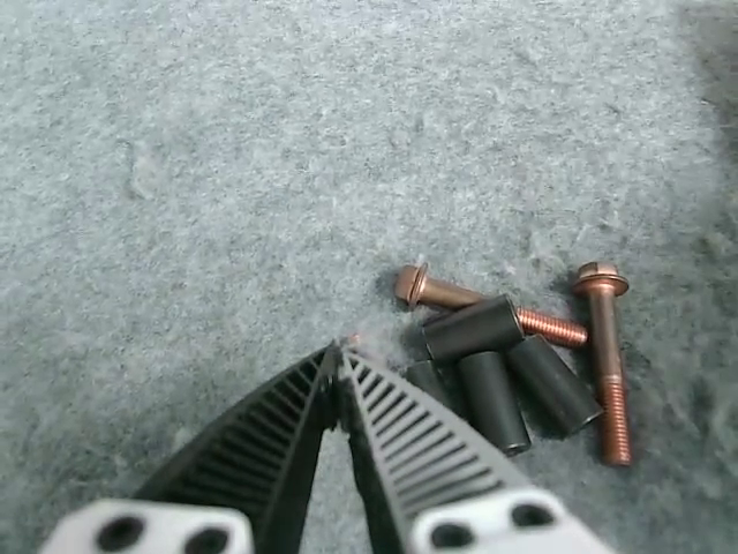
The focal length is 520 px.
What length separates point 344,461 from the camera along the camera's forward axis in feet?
0.60

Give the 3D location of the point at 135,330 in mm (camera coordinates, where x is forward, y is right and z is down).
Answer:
(215, -96, 22)

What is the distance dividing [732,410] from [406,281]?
0.401ft

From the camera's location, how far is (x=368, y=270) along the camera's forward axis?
0.726 ft

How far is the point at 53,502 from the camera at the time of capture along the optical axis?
0.596 feet

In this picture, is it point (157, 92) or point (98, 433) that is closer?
point (98, 433)

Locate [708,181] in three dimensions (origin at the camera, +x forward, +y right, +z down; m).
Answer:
(0.231, 0.151, -0.042)

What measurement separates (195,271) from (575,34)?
0.24 meters

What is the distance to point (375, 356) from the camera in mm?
200

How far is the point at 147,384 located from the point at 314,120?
0.15 metres

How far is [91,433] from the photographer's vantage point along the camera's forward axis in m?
0.19

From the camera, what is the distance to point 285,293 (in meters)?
0.22

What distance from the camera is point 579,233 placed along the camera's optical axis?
0.22m

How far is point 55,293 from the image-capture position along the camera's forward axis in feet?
0.74

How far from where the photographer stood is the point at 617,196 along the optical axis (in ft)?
0.76

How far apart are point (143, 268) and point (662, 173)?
0.24 metres

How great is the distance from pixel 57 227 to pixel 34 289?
0.03m

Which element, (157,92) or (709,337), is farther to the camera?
(157,92)

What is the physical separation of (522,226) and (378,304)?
73 millimetres

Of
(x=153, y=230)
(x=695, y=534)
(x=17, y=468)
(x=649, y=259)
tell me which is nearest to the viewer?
(x=695, y=534)

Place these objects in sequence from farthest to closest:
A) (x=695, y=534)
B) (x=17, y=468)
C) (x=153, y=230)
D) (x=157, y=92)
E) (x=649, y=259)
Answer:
(x=157, y=92) > (x=153, y=230) > (x=649, y=259) > (x=17, y=468) > (x=695, y=534)

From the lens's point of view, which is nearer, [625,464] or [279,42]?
[625,464]

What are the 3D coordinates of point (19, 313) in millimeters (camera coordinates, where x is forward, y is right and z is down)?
(223, -150, 15)
